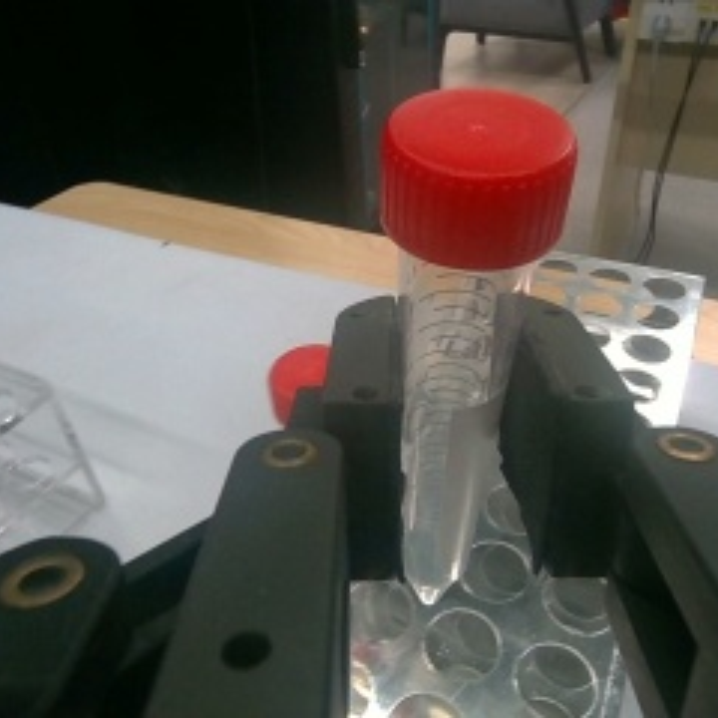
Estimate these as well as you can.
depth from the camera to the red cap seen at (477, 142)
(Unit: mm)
About 58 millimeters from the camera.
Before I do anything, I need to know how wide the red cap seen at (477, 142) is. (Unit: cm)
roughly 1.7 centimeters
